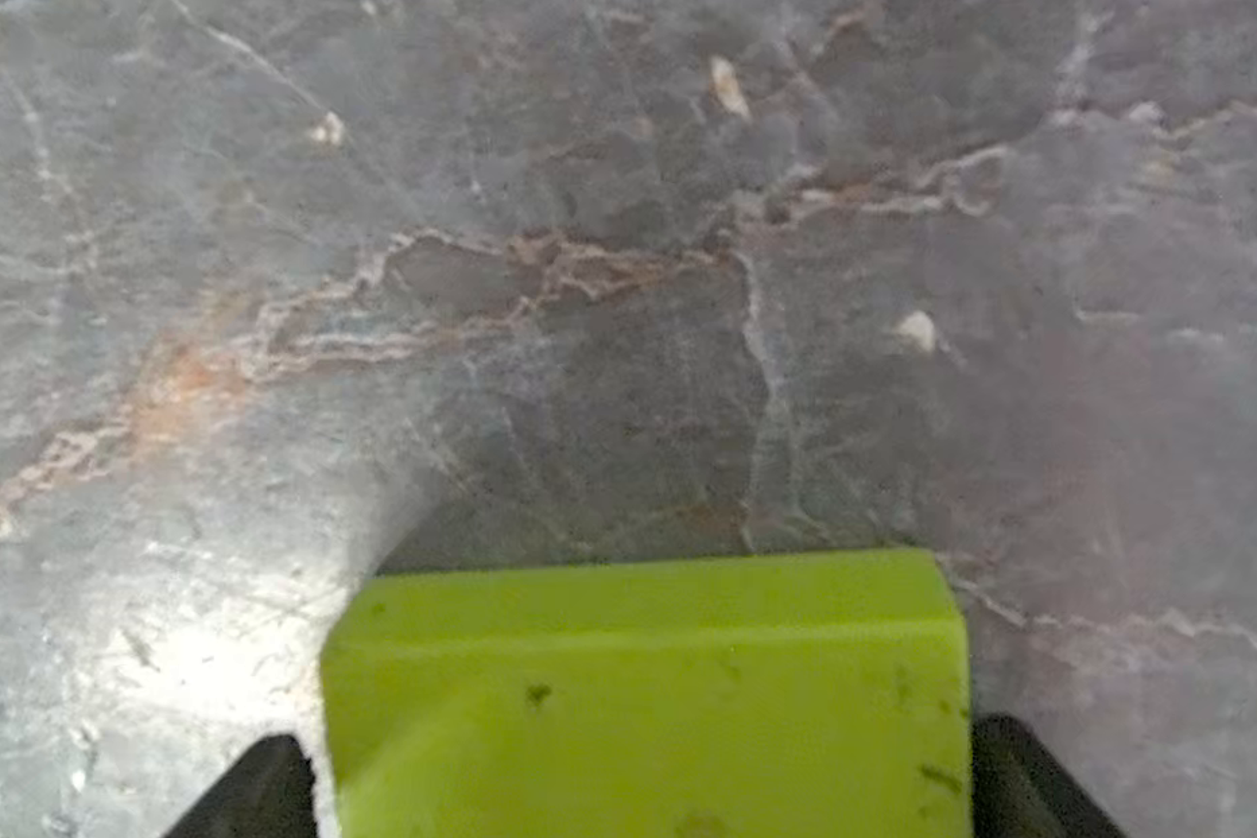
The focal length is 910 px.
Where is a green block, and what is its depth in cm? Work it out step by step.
Pixel: (668, 744)
Endpoints: (333, 762), (967, 732)
Size in the image = sqrt((967 - 333)^2 + (762 - 732)^2) = 635 px
Physical size: about 6.0 cm
Depth = focal length * physical size / size in the image = 910 * 6.0 / 635 = 8.6 cm
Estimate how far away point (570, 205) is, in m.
0.092
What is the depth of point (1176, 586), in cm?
9.4
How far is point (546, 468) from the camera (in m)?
0.097
